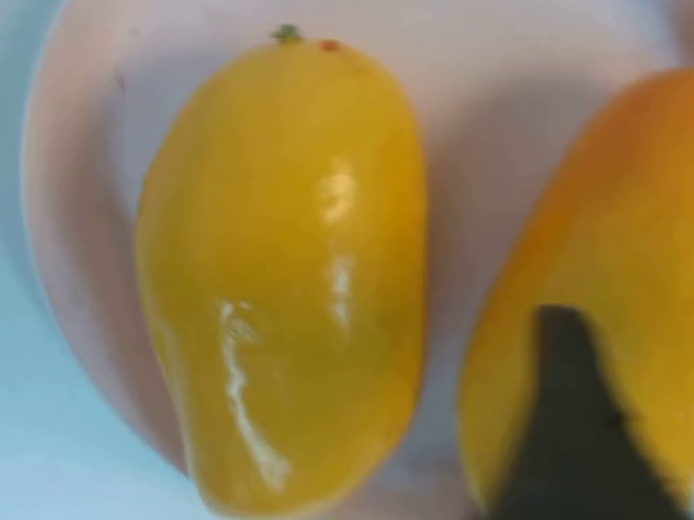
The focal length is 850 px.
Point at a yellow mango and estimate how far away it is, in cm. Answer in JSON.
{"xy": [278, 233], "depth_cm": 17.0}
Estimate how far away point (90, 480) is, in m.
0.26
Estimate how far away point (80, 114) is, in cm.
21.9
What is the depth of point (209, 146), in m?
0.17
